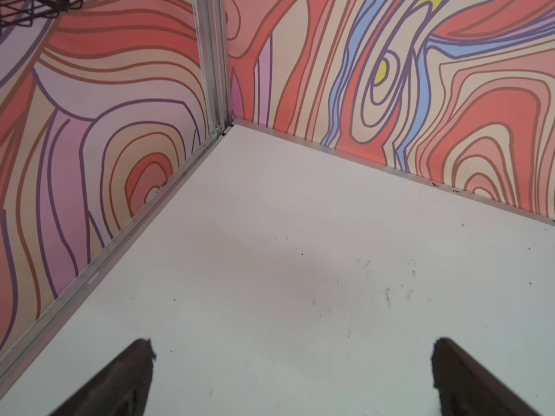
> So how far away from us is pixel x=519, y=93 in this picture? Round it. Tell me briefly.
From the lens, pixel x=519, y=93 is about 36 centimetres away.
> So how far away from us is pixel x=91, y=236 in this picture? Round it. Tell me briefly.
From the lens, pixel x=91, y=236 is about 38 centimetres away.
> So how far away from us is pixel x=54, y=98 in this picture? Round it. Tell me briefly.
From the lens, pixel x=54, y=98 is about 28 centimetres away.
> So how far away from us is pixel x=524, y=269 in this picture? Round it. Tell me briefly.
From the lens, pixel x=524, y=269 is about 36 centimetres away.
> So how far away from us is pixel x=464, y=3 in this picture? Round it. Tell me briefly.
From the lens, pixel x=464, y=3 is about 33 centimetres away.
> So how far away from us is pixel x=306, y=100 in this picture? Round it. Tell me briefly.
From the lens, pixel x=306, y=100 is about 48 centimetres away.
